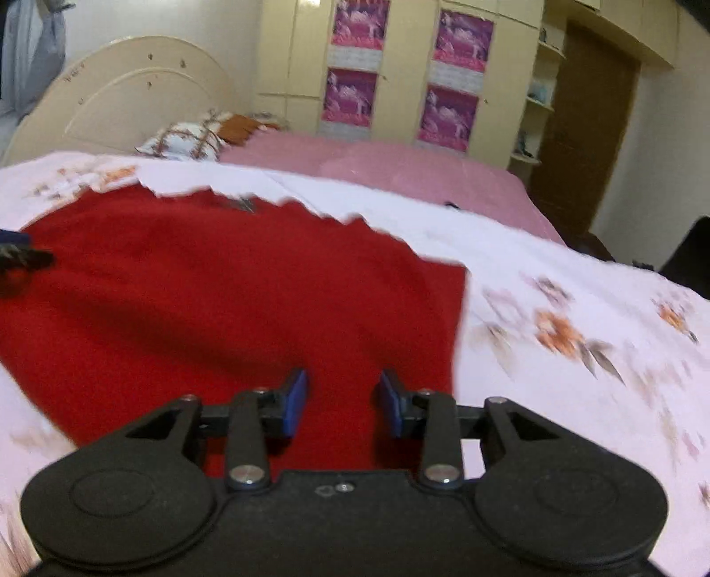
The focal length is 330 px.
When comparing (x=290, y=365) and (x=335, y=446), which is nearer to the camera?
(x=335, y=446)

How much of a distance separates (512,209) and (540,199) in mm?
2070

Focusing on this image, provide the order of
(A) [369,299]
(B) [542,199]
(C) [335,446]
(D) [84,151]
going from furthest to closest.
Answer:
(B) [542,199]
(D) [84,151]
(A) [369,299]
(C) [335,446]

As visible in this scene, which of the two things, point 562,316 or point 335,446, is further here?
point 562,316

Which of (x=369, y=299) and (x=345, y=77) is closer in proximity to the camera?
(x=369, y=299)

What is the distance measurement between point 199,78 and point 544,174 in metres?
2.917

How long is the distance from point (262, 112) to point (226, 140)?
1036 mm

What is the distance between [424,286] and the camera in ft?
0.665

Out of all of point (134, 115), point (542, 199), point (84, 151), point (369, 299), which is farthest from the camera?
point (542, 199)

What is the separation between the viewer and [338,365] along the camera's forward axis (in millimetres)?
144

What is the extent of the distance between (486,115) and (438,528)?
265.0 cm

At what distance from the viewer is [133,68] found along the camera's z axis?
1019mm

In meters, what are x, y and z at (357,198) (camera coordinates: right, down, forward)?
(0.007, -0.130, 0.378)

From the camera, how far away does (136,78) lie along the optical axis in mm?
1070

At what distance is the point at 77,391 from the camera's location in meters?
0.113

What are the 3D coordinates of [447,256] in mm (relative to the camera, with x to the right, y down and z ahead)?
(90, -49, 301)

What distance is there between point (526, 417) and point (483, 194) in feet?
4.470

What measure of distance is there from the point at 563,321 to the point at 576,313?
0.028 meters

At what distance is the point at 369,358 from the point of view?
0.152m

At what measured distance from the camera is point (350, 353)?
153 mm

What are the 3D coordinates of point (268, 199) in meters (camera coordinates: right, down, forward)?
(-0.091, -0.121, 0.349)

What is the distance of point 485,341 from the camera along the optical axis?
0.218 meters

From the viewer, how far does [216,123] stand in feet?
5.225
